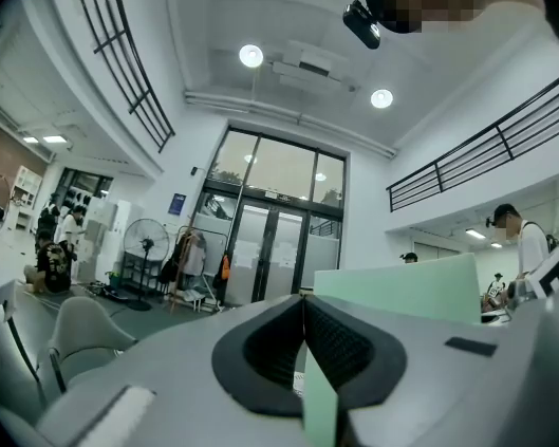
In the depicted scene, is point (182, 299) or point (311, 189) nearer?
point (182, 299)

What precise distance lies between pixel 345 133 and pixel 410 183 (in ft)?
6.411

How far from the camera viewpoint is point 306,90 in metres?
2.804

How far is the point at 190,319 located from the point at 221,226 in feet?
5.782

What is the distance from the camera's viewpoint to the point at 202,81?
10.308 feet

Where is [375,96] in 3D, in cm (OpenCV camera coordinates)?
(188.6, -259.5, 233.6)

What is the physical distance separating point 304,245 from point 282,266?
2.089 feet

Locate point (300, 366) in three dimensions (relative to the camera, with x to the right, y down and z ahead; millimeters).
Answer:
(184, 1541, 1385)

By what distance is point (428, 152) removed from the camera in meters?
2.414

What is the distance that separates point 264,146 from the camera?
3.726m

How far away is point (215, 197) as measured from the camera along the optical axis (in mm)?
3293

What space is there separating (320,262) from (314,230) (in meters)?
0.703

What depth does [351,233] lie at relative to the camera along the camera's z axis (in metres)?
3.180

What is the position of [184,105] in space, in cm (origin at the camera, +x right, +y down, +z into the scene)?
(-244.3, -288.2, 314.9)

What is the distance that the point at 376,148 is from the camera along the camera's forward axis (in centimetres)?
342.7

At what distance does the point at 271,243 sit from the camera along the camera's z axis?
126.60 inches

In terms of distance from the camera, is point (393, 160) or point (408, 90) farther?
point (393, 160)

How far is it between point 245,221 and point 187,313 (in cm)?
195.3

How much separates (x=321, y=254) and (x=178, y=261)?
2.747 meters

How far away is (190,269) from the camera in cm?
252.7
